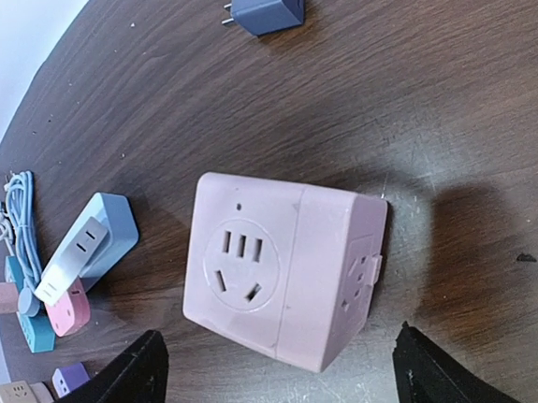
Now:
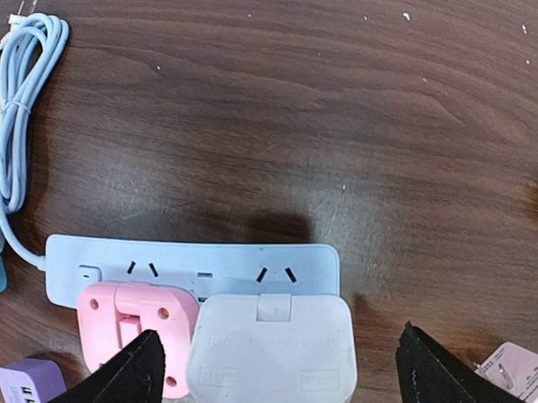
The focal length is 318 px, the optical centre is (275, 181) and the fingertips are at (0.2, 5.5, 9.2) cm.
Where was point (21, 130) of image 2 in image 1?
[27, 238]
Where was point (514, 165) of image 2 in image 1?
[212, 39]
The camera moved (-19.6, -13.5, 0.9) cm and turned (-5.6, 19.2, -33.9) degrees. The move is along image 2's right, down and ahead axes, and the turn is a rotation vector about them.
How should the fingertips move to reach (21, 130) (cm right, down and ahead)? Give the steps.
Same point in image 1: (27, 238)
Lens distortion: too large to triangulate
Estimated depth ≈ 18.9 cm
Right of the camera ≈ -19.8 cm
Down from the camera ≈ -3.9 cm
From the fingertips = (right, down, depth) - fingertips = (-19.8, -3.9, 18.9) - (0.2, 5.5, 9.2) = (-20.0, -9.4, 9.7) cm
Between the fingers? no
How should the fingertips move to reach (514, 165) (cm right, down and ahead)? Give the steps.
Same point in image 1: (212, 39)
Lens distortion: too large to triangulate
Estimated depth ≈ 17.1 cm
Right of the camera ≈ 15.9 cm
Down from the camera ≈ -1.0 cm
From the fingertips = (right, down, depth) - fingertips = (15.9, -1.0, 17.1) - (0.2, 5.5, 9.2) = (15.7, -6.5, 7.9) cm
Between the fingers? no
